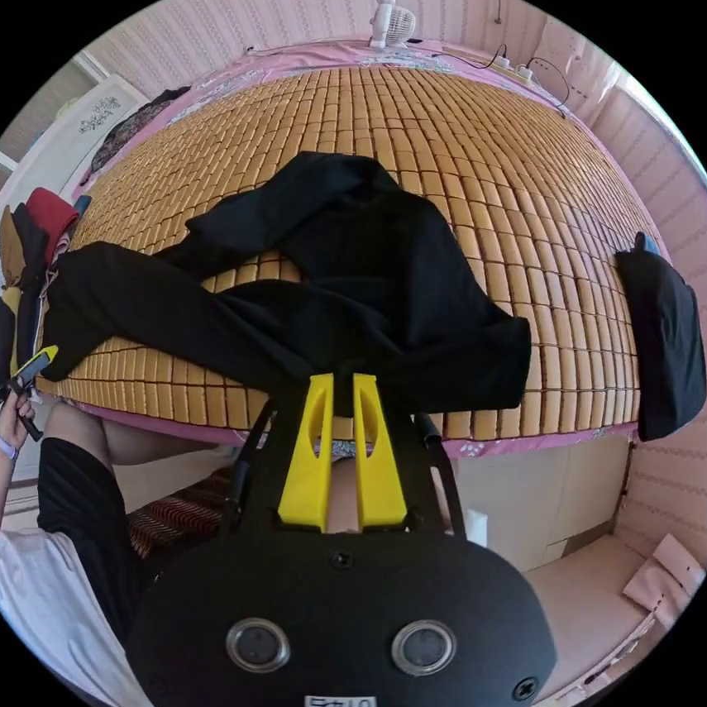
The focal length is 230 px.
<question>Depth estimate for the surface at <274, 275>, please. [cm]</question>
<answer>19.5</answer>
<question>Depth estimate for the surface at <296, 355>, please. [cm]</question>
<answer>17.0</answer>
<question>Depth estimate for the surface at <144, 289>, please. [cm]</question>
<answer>17.0</answer>
